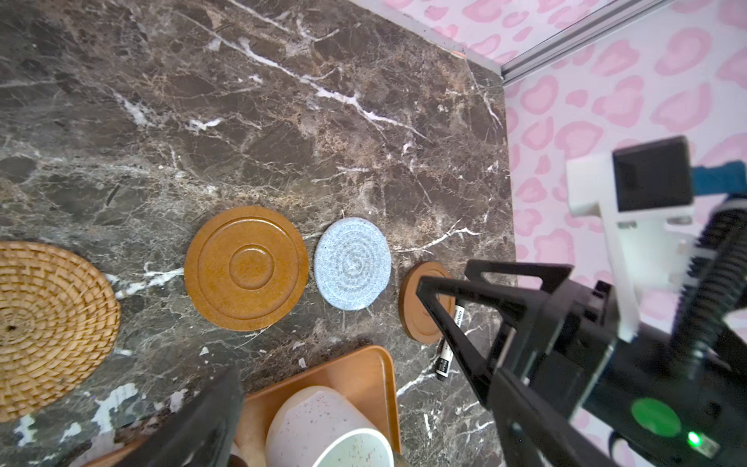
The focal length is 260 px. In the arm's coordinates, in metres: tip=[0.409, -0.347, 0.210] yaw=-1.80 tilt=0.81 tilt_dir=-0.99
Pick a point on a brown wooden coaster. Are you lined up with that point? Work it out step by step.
Brown wooden coaster: pixel (247, 258)
Going straight down, the gripper lands at: (247, 305)
Error right in the picture ≈ -0.001 m
Error up in the picture ≈ 0.041 m
Picture right, in the arm's axes = (cos(yaw), sin(yaw)) = (cos(-1.80), sin(-1.80)) = (-0.227, -0.974)
Picture up, in the arm's axes = (-sin(yaw), cos(yaw)) = (0.974, -0.227)
Move = error right × picture right + error up × picture up = -0.001 × (-0.227, -0.974) + 0.041 × (0.974, -0.227) = (0.040, -0.008) m
Target = tip + move = (0.409, -0.347) + (0.040, -0.008) = (0.449, -0.355) m
Distance to move = √(0.040² + (-0.008)²) = 0.041 m
Lined up (within 0.02 m)? 0.041 ≥ 0.02, so no
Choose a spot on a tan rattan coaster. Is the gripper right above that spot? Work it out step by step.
Tan rattan coaster: pixel (58, 304)
Going straight down, the gripper lands at: (247, 305)
Error right in the picture ≈ -0.122 m
Error up in the picture ≈ 0.013 m
Picture right, in the arm's axes = (cos(yaw), sin(yaw)) = (cos(-1.80), sin(-1.80)) = (-0.227, -0.974)
Picture up, in the arm's axes = (-sin(yaw), cos(yaw)) = (0.974, -0.227)
Move = error right × picture right + error up × picture up = -0.122 × (-0.227, -0.974) + 0.013 × (0.974, -0.227) = (0.040, 0.116) m
Target = tip + move = (0.409, -0.347) + (0.040, 0.116) = (0.449, -0.231) m
Distance to move = √(0.040² + 0.116²) = 0.123 m
Lined up (within 0.02 m)? 0.123 ≥ 0.02, so no
